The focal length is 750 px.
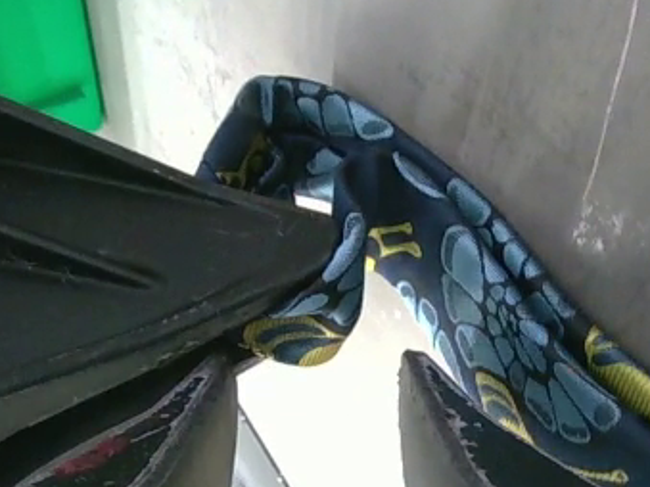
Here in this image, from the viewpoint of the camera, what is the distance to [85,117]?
39.1cm

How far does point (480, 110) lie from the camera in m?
0.133

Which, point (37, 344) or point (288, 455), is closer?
point (37, 344)

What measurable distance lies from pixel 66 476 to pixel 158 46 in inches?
8.67

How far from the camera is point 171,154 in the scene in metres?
0.318

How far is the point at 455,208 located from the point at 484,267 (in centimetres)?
1.3

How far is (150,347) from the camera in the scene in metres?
0.129

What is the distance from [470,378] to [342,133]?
0.058 metres

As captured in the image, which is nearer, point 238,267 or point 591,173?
point 591,173

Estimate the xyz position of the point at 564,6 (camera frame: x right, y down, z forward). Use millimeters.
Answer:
(34, -34, 108)

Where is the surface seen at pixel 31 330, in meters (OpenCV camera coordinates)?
(-0.049, 0.015, 0.125)

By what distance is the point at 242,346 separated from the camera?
0.148 metres

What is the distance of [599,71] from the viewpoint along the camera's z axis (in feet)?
0.351

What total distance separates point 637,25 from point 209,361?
0.287 ft

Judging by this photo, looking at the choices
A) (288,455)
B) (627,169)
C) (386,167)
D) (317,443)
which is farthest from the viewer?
(288,455)

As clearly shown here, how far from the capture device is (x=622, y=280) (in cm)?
11.8

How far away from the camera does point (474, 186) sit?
0.142 metres

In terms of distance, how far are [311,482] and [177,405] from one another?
8.59 inches

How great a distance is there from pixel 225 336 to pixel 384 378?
0.253 ft

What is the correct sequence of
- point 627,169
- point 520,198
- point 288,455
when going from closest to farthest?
point 627,169 → point 520,198 → point 288,455

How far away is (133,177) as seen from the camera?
0.469 feet

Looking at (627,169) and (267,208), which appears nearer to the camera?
(627,169)

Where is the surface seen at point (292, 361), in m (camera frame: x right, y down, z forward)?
(-0.006, 0.024, 0.150)
